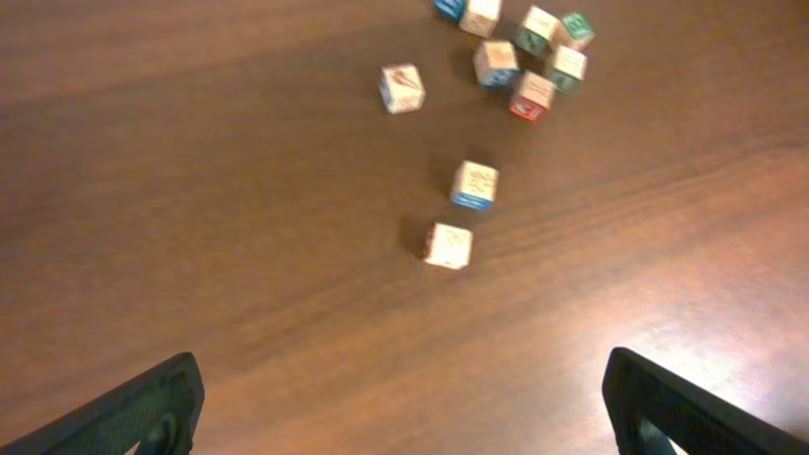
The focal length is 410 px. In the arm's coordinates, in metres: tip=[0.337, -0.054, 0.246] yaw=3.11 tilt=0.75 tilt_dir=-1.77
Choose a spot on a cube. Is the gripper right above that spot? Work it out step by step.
Cube: at (400, 84)
Going straight down, the gripper lands at: (356, 354)
Error right in the image ~ 0.028 m
Error up in the image ~ 0.238 m
Image right, in the arm's axes = (cos(yaw), sin(yaw)) = (cos(3.11), sin(3.11)) = (-1.000, 0.032)
Image up, in the arm's axes = (-sin(yaw), cos(yaw)) = (-0.032, -1.000)
Move = error right * image right + error up * image up = 0.028 * (-1.000, 0.032) + 0.238 * (-0.032, -1.000) = (-0.036, -0.237) m
Target = tip + move = (0.337, -0.054) + (-0.036, -0.237) = (0.301, -0.291) m
Length of the move = sqrt((-0.036)**2 + (-0.237)**2) = 0.240 m
Lined up (within 0.02 m)? 0.240 >= 0.02, so no
